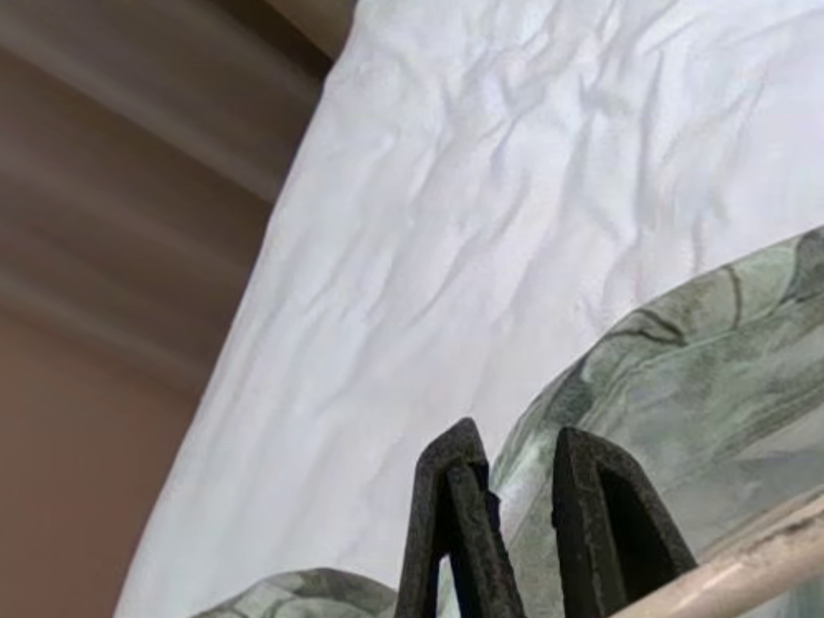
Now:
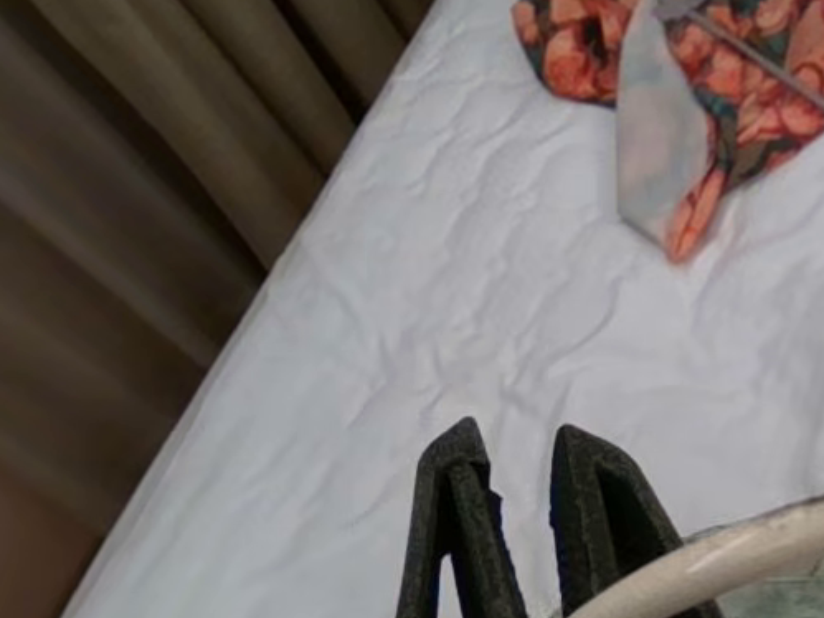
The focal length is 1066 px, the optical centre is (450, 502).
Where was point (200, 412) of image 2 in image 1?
[269, 241]
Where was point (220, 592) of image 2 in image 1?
[294, 434]
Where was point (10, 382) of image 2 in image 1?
[156, 295]
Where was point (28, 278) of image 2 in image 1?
[154, 181]
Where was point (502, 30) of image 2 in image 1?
out of view
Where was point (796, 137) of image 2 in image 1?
out of view
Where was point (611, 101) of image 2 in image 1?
out of view
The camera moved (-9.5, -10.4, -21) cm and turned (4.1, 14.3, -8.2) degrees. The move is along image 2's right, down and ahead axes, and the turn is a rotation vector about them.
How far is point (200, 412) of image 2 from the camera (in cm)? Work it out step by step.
Same point in image 1: (269, 241)
Lens distortion: small
Corrected for the turn = (269, 241) rotated by (-4.1, -14.3, 8.2) degrees = (21, 261)
Shift in x = 21 - 200 = -179 px
Pixels from centre = 21 - 450 = -429 px
Depth = (focal length * move right - pixels from centre * move ahead) / shift = (1066 * (-9.5) - (-429) * (-21)) / (-179) = (-10127 - 9009) / (-179) = -19136 / (-179) = 106.9 cm
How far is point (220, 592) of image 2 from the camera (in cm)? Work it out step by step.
Same point in image 1: (294, 434)
Lens distortion: small
Corrected for the turn = (294, 434) rotated by (-4.1, -14.3, 8.2) degrees = (14, 465)
Shift in x = 14 - 220 = -206 px
Pixels from centre = 14 - 450 = -436 px
Depth = (focal length * move right - pixels from centre * move ahead) / shift = (1066 * (-9.5) - (-436) * (-21)) / (-206) = (-10127 - 9156) / (-206) = -19283 / (-206) = 93.6 cm
